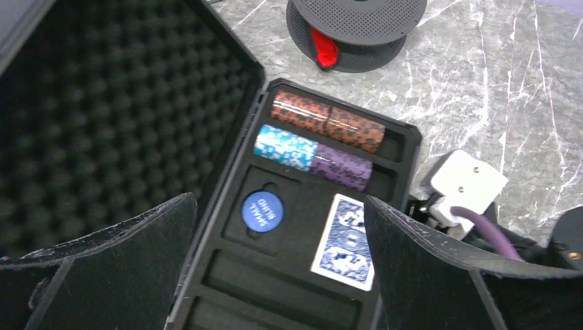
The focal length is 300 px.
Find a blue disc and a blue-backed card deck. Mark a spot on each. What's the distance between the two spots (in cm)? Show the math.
Blue disc: pixel (262, 210), depth ≈ 33.4 cm
Blue-backed card deck: pixel (343, 261), depth ≈ 32.9 cm
Gap in the image plane ≈ 10.7 cm
Depth gap = 33.4 − 32.9 = 0.5 cm
Straight-line distance = √(gap in the image plane² + depth gap²) = √(10.7² + 0.5²) = 10.7 cm
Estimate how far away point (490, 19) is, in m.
0.50
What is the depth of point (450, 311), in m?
0.07
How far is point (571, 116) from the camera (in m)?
0.46
